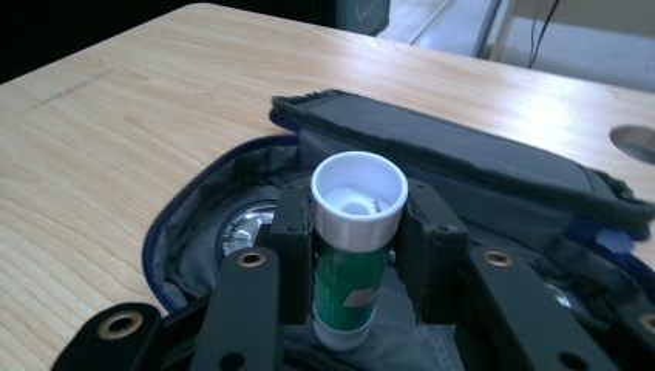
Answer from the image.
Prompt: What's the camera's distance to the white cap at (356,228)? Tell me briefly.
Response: Close to 0.084 meters.

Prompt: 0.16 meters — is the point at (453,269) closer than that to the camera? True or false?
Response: true

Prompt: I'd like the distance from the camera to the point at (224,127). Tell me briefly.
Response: It's roughly 0.280 meters from the lens.

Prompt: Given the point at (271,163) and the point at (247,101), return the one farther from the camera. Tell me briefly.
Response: Looks like the point at (247,101).

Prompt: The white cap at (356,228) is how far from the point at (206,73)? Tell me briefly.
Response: My estimate is 0.317 meters.

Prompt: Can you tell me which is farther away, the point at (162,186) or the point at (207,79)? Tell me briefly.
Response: It would be the point at (207,79).

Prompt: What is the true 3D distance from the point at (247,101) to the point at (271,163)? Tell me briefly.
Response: I get 0.115 meters.

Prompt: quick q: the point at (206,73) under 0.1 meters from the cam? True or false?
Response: false

